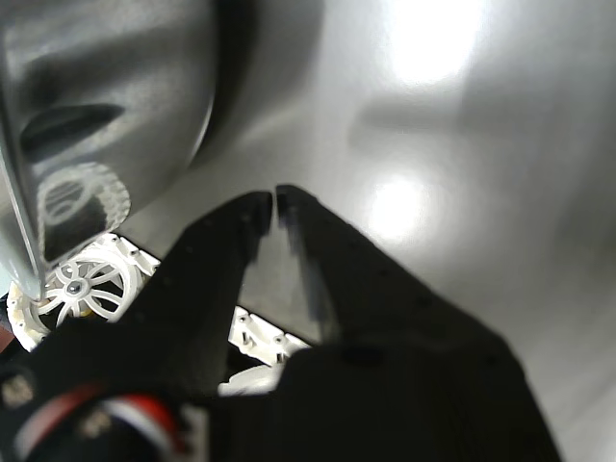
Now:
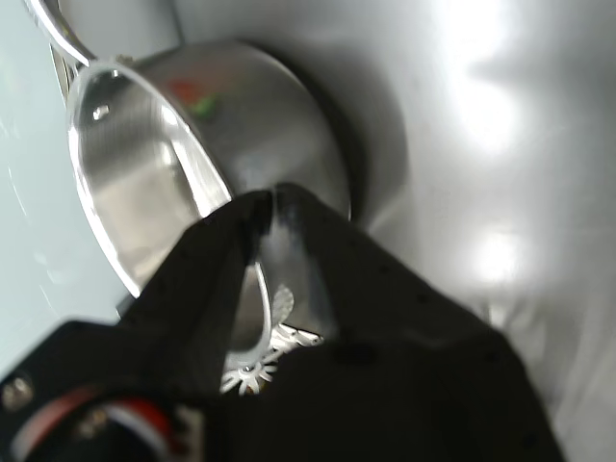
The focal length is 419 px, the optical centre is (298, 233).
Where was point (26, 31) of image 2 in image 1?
out of view
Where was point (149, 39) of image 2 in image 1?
out of view
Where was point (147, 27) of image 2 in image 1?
out of view
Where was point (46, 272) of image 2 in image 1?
out of view
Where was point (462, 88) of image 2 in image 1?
out of view
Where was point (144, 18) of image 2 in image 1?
out of view
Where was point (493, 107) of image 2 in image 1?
out of view
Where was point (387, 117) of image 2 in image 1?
out of view
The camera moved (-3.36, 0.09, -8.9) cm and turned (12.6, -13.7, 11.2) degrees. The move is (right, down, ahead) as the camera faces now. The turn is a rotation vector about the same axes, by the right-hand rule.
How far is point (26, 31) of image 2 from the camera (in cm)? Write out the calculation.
In image 1: out of view, so can't triangulate
Estimated depth ≈ 51.2 cm
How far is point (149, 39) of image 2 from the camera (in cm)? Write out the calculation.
In image 1: out of view, so can't triangulate
Estimated depth ≈ 31.5 cm
